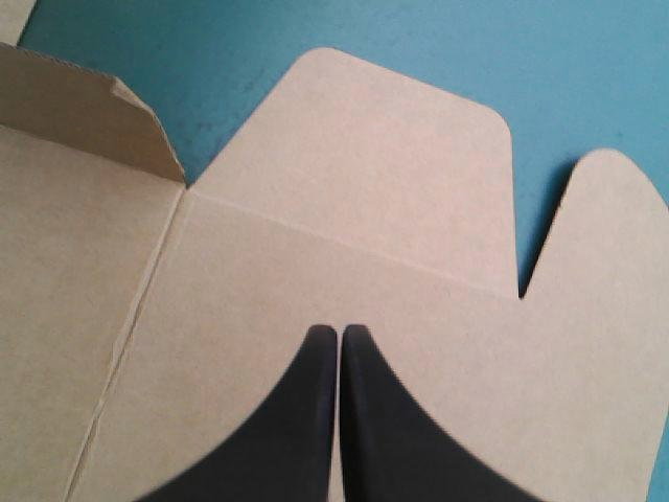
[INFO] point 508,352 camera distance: 11.1 inches
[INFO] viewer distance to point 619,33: 12.2 inches
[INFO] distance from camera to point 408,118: 11.2 inches
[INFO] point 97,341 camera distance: 9.7 inches
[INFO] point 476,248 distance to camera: 11.2 inches
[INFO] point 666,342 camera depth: 11.7 inches
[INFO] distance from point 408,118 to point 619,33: 5.6 inches
